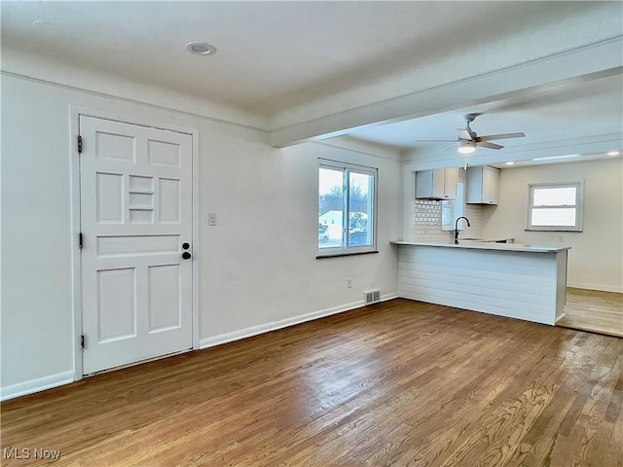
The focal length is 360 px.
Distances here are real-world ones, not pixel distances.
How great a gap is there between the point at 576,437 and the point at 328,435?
146 cm

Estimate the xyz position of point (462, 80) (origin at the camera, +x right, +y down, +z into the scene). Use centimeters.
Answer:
(107, -108, 256)

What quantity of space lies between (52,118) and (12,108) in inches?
9.1

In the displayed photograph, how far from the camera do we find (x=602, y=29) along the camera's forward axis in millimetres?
1993

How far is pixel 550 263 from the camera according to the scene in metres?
4.46

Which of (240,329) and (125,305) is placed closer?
(125,305)

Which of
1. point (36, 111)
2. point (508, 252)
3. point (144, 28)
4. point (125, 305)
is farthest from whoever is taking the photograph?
point (508, 252)

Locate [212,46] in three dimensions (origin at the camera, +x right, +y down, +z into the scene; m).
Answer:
(-0.66, -1.25, 2.41)

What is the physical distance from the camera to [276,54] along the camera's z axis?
8.33ft

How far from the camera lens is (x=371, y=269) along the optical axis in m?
5.50

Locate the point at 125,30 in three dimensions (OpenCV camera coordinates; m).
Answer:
(-1.14, -1.24, 2.22)

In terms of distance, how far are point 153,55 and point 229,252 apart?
1919 millimetres

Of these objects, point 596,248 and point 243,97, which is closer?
point 243,97

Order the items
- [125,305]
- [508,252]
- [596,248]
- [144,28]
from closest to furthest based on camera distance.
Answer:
[144,28] → [125,305] → [508,252] → [596,248]

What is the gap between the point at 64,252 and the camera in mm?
2775

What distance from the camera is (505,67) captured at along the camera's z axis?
7.74 ft

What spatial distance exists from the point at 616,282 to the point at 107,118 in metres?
8.20

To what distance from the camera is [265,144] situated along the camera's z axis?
4062 mm

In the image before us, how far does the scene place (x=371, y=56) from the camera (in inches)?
101

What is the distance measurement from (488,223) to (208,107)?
677 centimetres

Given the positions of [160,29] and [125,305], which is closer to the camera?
[160,29]

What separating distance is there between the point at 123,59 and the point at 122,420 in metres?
2.47

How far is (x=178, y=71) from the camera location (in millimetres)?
2830
